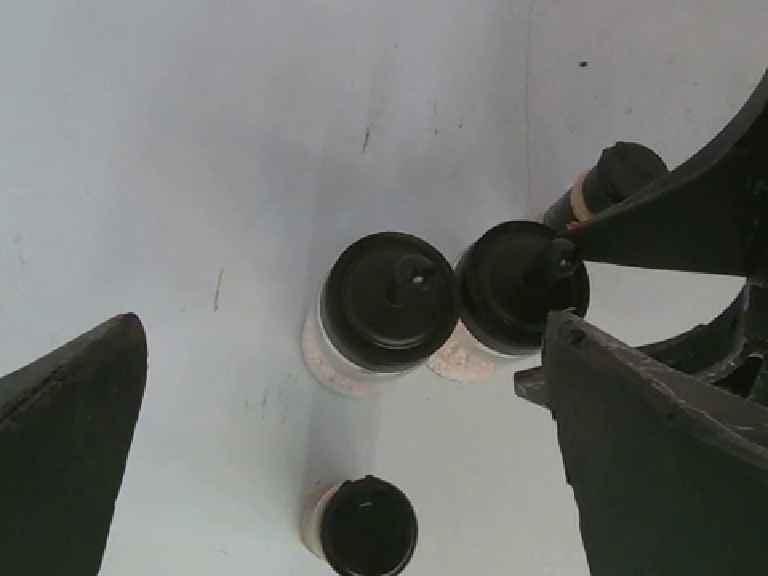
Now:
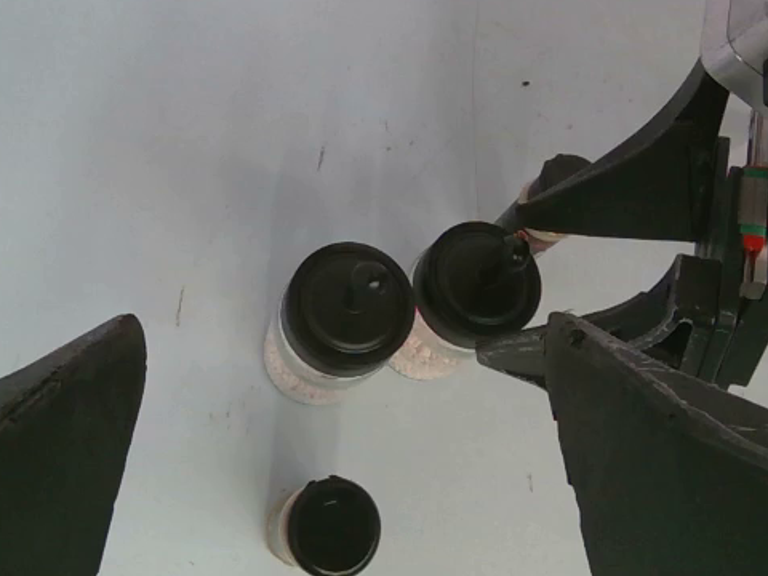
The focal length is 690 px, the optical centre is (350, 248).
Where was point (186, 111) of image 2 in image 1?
[228, 89]
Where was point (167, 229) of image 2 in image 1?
[206, 211]
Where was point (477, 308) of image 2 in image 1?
[519, 312]
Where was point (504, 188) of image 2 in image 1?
[558, 175]
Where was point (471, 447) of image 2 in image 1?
[513, 445]
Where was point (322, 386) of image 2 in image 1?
[360, 379]
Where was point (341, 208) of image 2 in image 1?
[385, 193]
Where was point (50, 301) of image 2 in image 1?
[88, 282]
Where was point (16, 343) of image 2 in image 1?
[54, 323]
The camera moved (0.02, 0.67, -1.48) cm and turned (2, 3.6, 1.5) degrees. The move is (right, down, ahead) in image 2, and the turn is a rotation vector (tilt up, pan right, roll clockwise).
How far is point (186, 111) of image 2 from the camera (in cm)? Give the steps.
Match in image 1: (228, 89)
Lens distortion: small
Without the rotation = (228, 89) rotated by (-2, -3.6, -1.5) degrees = (180, 116)
Shift in x = 180 - 186 = -6 px, too small to triangulate
Estimated depth ≈ 46.5 cm
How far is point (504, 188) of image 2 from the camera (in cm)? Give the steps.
Match in image 1: (558, 175)
Lens distortion: small
Without the rotation = (558, 175) rotated by (-2, -3.6, -1.5) degrees = (509, 196)
Shift in y = 196 - 188 = 8 px, too small to triangulate
Estimated depth ≈ 49.8 cm
